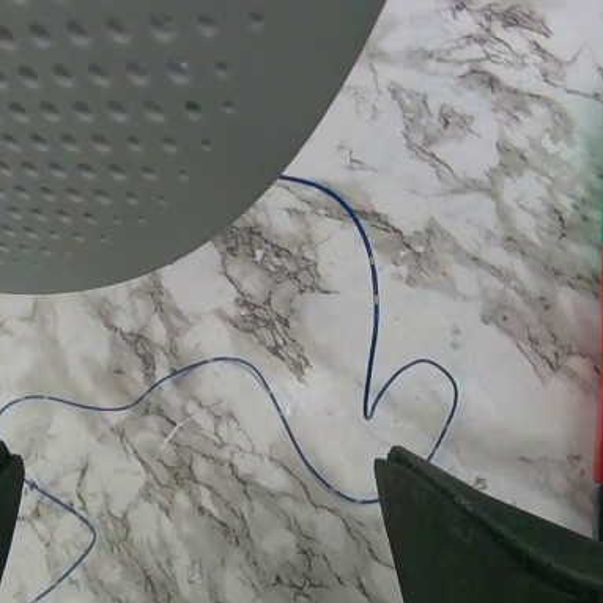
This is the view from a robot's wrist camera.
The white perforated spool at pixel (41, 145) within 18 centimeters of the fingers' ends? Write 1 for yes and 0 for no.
1
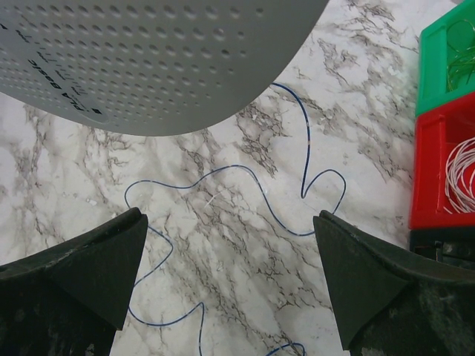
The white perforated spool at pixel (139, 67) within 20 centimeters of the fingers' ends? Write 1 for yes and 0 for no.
1
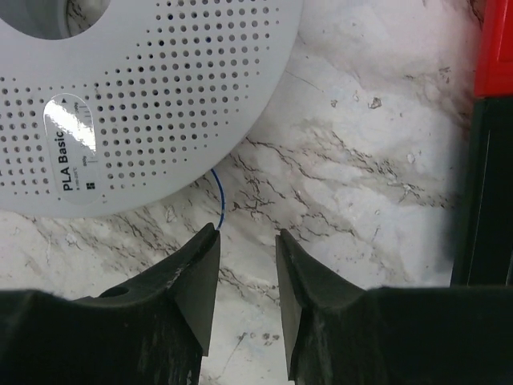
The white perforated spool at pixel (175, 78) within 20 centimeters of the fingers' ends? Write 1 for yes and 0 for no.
1
